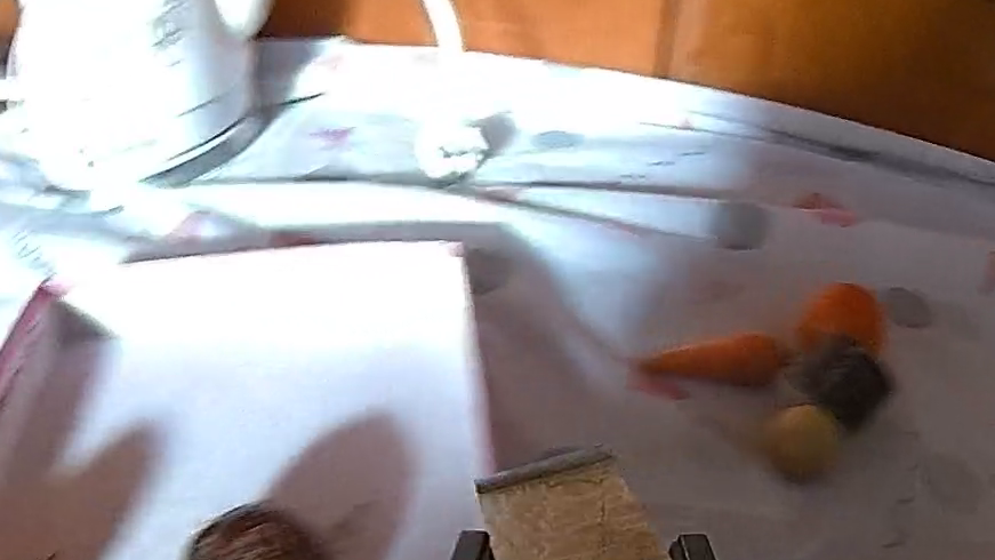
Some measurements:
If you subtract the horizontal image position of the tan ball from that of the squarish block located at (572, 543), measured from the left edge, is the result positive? No
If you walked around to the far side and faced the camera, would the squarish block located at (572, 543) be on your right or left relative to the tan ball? Right
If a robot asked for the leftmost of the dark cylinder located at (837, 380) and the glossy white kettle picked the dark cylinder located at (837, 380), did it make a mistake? Yes
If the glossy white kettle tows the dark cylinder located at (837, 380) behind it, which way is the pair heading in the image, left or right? Left
